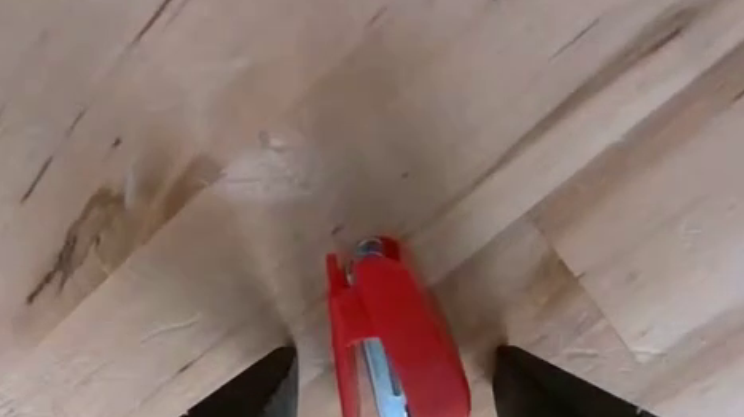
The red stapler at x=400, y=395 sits 0.9 cm from the gripper's fingertips.
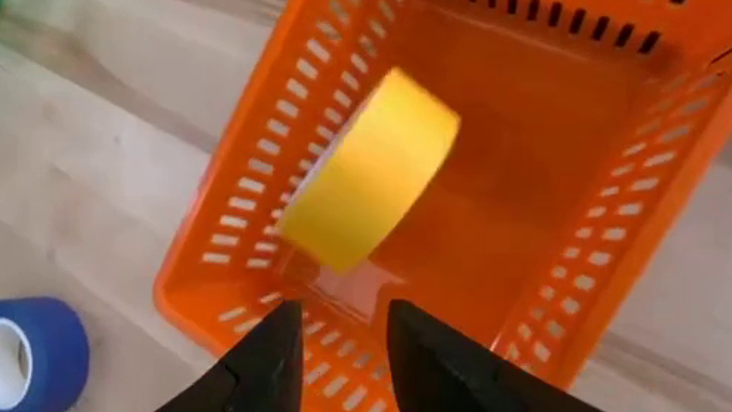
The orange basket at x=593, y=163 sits 10.4 cm from the gripper's fingertips.
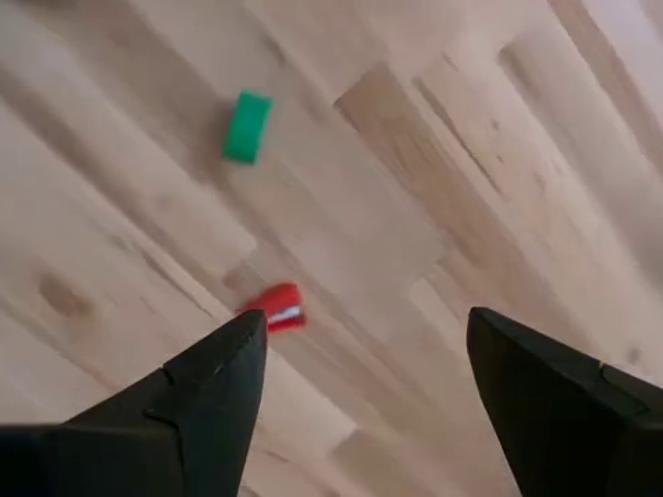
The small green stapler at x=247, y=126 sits 16.5 cm from the gripper's fingertips.
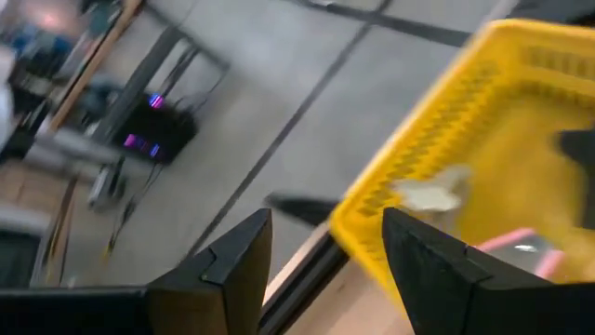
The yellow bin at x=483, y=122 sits 14.9 cm from the gripper's fingertips.
